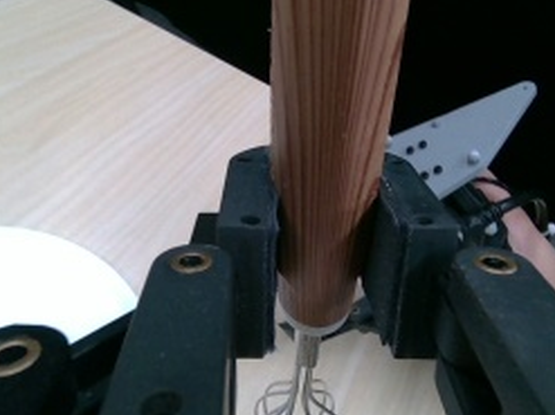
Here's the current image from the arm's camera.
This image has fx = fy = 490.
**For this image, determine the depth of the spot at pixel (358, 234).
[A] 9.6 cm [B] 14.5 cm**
[A] 9.6 cm

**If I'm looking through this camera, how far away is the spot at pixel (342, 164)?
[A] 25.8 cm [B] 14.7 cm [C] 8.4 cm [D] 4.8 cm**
[C] 8.4 cm

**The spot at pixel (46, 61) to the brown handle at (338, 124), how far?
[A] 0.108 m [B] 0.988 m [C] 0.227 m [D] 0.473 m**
[D] 0.473 m

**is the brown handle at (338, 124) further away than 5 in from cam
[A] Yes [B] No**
[B] No

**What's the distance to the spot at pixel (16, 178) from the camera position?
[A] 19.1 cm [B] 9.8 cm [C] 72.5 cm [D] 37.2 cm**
[D] 37.2 cm

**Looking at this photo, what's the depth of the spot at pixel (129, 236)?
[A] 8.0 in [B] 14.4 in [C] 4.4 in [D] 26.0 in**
[B] 14.4 in

